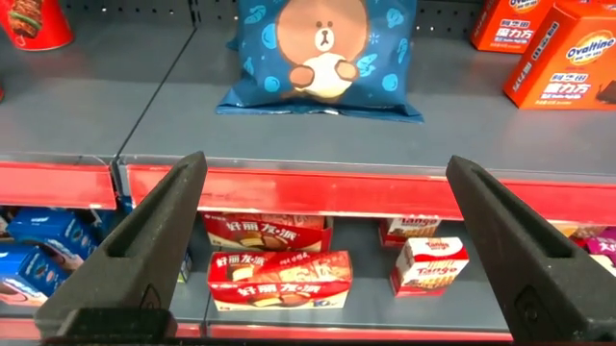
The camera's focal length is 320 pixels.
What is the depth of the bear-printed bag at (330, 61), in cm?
31.4
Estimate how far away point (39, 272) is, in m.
0.517
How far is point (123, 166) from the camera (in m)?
0.271
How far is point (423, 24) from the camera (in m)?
0.472
